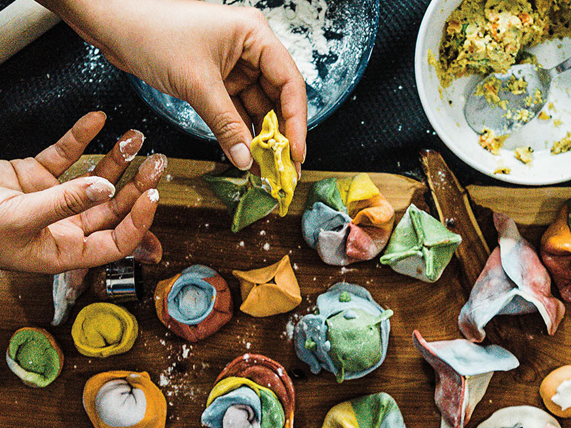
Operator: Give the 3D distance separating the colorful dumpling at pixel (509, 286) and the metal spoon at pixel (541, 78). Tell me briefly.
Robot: Close to 13.6 cm.
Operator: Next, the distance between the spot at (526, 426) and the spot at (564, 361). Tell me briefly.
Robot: About 5.2 cm, straight-line.
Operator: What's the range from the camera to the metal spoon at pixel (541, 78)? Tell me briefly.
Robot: That's 55.4 cm.
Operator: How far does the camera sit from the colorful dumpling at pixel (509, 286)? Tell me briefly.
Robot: Approximately 54.5 cm.
